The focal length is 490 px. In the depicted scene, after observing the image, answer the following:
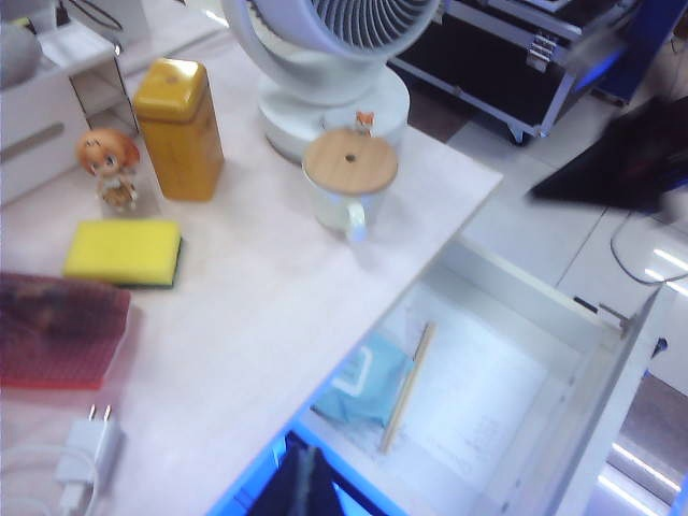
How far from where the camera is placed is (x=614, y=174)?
0.331 m

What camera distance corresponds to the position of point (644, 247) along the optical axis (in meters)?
1.615

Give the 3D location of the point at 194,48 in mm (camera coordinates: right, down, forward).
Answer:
(-253, -335, 781)

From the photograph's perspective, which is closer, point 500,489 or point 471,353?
point 500,489

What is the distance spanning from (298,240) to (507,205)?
4.189ft

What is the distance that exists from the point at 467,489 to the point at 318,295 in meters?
0.288

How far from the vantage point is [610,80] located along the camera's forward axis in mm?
2015

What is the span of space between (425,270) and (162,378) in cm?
29.8

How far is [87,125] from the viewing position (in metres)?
0.588

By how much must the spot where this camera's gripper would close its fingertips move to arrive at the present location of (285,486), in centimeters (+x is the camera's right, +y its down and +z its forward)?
(-0.2, 0.1, -1.1)

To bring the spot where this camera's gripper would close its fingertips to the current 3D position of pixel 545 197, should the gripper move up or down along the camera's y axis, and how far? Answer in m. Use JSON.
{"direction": "up", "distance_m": 0.086}

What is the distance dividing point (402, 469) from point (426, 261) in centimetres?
24.6

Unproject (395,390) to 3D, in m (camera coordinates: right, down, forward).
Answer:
(0.053, 0.168, 0.623)

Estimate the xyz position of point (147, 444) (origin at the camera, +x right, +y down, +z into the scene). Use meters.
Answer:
(-0.175, 0.158, 0.418)

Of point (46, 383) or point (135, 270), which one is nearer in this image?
point (46, 383)

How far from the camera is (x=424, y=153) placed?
2.205ft

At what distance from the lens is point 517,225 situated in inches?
64.28

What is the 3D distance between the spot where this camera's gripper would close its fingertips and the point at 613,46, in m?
0.333

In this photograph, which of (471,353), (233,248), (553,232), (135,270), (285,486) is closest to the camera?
(285,486)

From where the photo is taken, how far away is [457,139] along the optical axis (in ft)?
6.134

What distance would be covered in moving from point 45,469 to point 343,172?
378 mm

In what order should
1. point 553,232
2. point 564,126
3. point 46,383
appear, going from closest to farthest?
point 46,383 → point 553,232 → point 564,126

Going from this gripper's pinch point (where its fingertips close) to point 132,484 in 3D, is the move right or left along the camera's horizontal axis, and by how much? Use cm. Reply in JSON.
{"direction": "left", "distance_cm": 17.0}

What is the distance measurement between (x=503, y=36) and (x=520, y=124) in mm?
305

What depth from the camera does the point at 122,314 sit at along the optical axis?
1.512 feet

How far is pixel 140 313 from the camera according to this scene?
19.42 inches

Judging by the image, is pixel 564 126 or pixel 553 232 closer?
pixel 553 232
